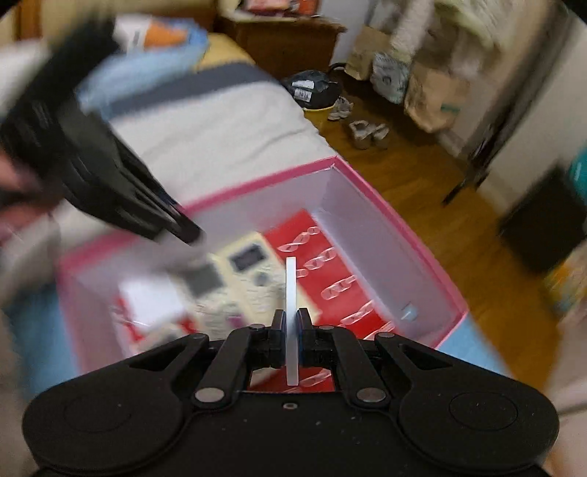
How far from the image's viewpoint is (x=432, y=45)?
0.986 m

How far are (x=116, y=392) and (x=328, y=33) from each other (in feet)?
3.749

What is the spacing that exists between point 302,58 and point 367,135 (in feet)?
1.550

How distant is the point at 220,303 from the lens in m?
0.244

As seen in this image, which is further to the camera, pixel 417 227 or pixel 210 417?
pixel 417 227

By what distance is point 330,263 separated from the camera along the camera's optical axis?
11.57 inches

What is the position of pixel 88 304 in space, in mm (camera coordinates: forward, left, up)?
(177, 163, -39)

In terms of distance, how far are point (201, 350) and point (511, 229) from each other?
4.782ft

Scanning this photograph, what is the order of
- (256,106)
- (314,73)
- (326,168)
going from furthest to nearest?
(314,73)
(256,106)
(326,168)

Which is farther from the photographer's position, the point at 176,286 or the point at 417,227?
the point at 417,227

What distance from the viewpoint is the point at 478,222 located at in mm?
1081

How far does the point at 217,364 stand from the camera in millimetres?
71

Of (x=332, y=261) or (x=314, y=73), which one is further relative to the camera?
(x=314, y=73)

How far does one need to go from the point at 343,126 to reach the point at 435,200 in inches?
21.87

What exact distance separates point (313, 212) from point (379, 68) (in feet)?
4.112

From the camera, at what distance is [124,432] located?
0.039m

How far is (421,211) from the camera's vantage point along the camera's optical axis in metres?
1.024

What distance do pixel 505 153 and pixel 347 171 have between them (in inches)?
53.40

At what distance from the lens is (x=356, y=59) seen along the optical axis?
3.935ft

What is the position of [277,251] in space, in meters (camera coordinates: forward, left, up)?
(0.289, 0.012, 0.005)

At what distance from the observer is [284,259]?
286 millimetres

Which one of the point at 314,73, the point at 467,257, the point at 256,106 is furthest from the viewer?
the point at 467,257

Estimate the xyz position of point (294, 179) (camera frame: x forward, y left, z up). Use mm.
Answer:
(265, -5, 76)
